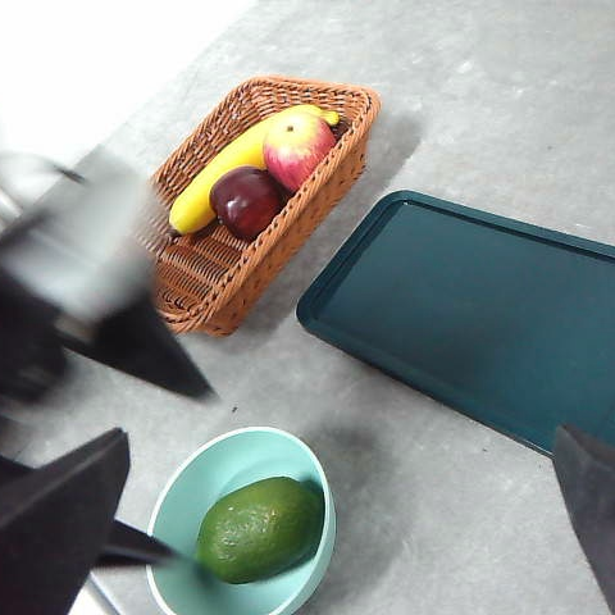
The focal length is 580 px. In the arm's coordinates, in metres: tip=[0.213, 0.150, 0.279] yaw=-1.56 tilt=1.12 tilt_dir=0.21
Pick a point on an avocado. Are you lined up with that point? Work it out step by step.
Avocado: pixel (260, 529)
Where the gripper would land if lowered straight down: below the picture
Error right in the picture: about -0.129 m
Error up in the picture: about 0.066 m
Picture right, in the arm's axes = (cos(yaw), sin(yaw)) = (cos(-1.56), sin(-1.56)) = (0.011, -1.000)
Picture up, in the arm's axes = (-sin(yaw), cos(yaw)) = (1.000, 0.011)
Move = error right * picture right + error up * picture up = -0.129 * (0.011, -1.000) + 0.066 * (1.000, 0.011) = (0.065, 0.130) m
Goal = tip + move = (0.213, 0.150) + (0.065, 0.130) = (0.278, 0.280) m
Length of the move = sqrt(0.065^2 + 0.130^2) = 0.145 m
Lined up (within 0.02 m)? 0.145 >= 0.02, so no
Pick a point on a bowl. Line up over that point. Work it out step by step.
Bowl: pixel (182, 513)
Where the gripper would land if lowered straight down: below the picture
Error right in the picture: about -0.190 m
Error up in the picture: about 0.085 m
Picture right, in the arm's axes = (cos(yaw), sin(yaw)) = (cos(-1.56), sin(-1.56)) = (0.011, -1.000)
Picture up, in the arm's axes = (-sin(yaw), cos(yaw)) = (1.000, 0.011)
Move = error right * picture right + error up * picture up = -0.190 * (0.011, -1.000) + 0.085 * (1.000, 0.011) = (0.083, 0.191) m
Goal = tip + move = (0.213, 0.150) + (0.083, 0.191) = (0.296, 0.341) m
Length of the move = sqrt(0.083^2 + 0.191^2) = 0.208 m
Lined up already (within 0.02 m)? 0.208 >= 0.02, so no
